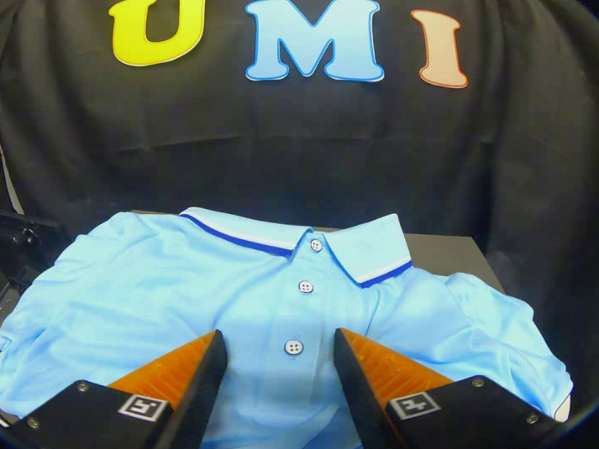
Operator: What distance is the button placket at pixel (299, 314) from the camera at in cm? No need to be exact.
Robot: ~14 centimetres
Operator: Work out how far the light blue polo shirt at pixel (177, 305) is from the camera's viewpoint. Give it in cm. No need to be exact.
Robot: ~14 centimetres
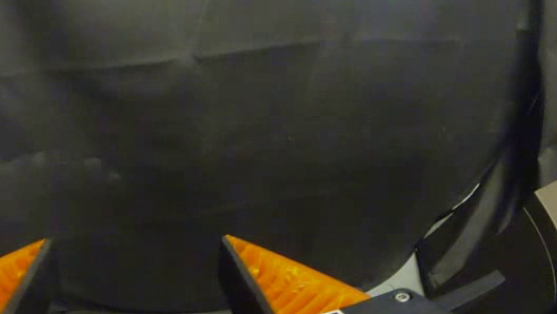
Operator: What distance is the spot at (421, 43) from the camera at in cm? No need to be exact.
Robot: ~65 centimetres
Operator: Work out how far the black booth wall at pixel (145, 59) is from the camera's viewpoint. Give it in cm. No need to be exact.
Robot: ~47 centimetres
